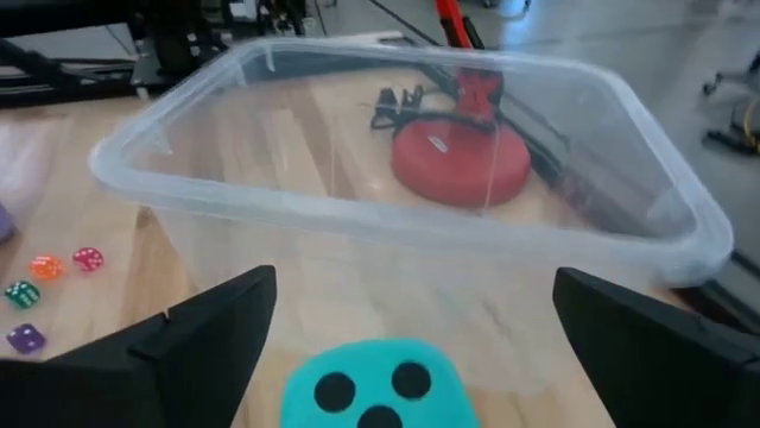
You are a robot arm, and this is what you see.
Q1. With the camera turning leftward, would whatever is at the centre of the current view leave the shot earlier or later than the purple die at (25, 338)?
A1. Earlier

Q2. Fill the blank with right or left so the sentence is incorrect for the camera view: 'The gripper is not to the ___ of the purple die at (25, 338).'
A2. Right

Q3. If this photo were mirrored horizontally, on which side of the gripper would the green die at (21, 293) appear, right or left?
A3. Right

